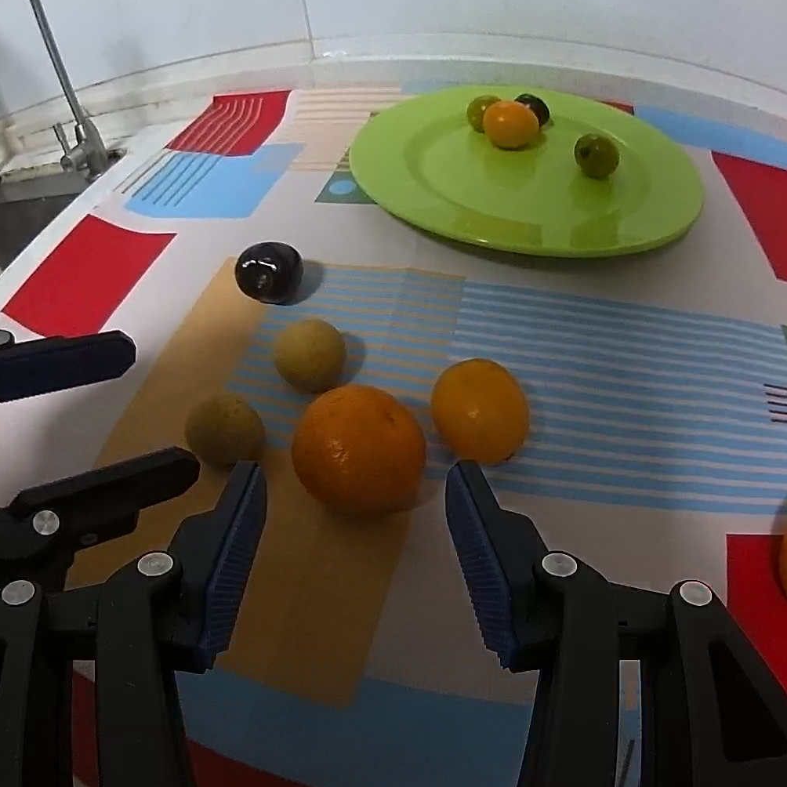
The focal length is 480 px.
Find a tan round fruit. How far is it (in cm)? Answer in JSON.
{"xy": [309, 354], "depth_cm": 17.5}
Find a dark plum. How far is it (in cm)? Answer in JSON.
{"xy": [268, 272], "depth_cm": 21.0}
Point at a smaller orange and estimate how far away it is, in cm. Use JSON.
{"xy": [480, 409], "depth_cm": 14.3}
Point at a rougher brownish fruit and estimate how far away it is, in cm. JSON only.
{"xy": [225, 431], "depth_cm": 15.7}
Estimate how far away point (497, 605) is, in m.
0.074
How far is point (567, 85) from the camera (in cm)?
31.7
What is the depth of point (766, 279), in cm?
19.1
